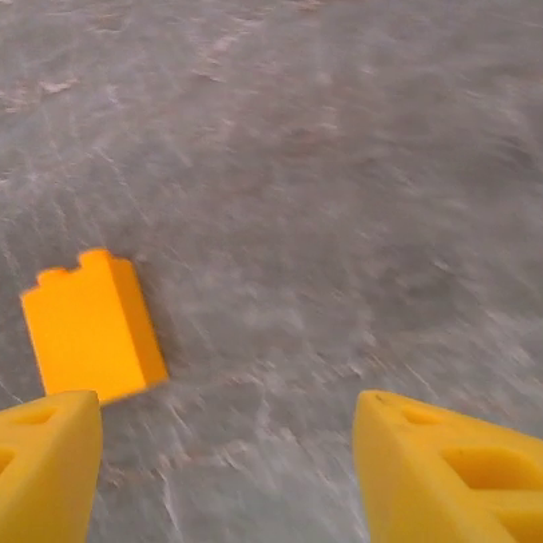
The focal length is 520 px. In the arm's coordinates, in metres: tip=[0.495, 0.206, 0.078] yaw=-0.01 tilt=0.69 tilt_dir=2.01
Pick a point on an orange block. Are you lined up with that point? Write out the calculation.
Orange block: at (95, 327)
Spot straight below the gripper: (295, 373)
Gap right in the image ≈ -0.053 m
Gap up in the image ≈ 0.013 m
Image right, in the arm's axes = (cos(yaw), sin(yaw)) = (cos(-0.01), sin(-0.01)) = (1.000, -0.010)
Image up, in the arm's axes = (-sin(yaw), cos(yaw)) = (0.010, 1.000)
Move = gap right × image right + gap up × image up = -0.053 × (1.000, -0.010) + 0.013 × (0.010, 1.000) = (-0.053, 0.014) m
Goal = tip + move = (0.495, 0.206) + (-0.053, 0.014) = (0.442, 0.220) m
Length of the move = √((-0.053)² + 0.014²) = 0.055 m
Lined up (within 0.02 m)? 0.055 ≥ 0.02, so no
